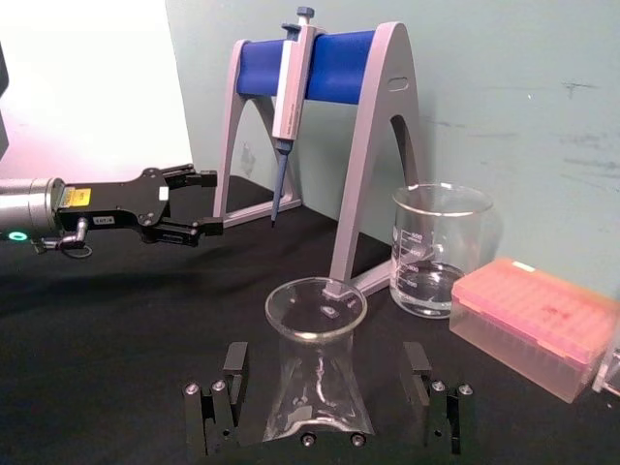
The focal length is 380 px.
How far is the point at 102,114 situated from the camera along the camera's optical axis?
0.92m

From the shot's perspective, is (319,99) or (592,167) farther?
(319,99)

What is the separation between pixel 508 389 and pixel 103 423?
0.32 metres

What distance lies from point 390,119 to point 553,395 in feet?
0.93

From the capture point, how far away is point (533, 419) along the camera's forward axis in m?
0.28

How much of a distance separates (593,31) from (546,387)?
0.28 m

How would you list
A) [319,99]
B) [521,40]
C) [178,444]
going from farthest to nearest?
[319,99] > [521,40] > [178,444]

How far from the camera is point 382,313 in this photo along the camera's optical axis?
1.326ft

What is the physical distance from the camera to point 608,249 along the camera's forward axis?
329 millimetres

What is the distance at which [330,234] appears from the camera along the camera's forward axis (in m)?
0.58

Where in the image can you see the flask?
[316, 384]

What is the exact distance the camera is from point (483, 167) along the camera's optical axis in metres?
0.40

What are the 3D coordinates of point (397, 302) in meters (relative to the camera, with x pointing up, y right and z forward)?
(-0.075, 0.097, 0.410)

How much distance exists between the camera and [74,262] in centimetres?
52.6

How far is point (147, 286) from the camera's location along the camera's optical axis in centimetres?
46.4

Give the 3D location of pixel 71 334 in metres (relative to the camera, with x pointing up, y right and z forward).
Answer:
(-0.104, -0.241, 0.386)

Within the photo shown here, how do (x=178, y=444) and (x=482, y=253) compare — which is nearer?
(x=178, y=444)

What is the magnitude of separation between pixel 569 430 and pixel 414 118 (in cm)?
29.4
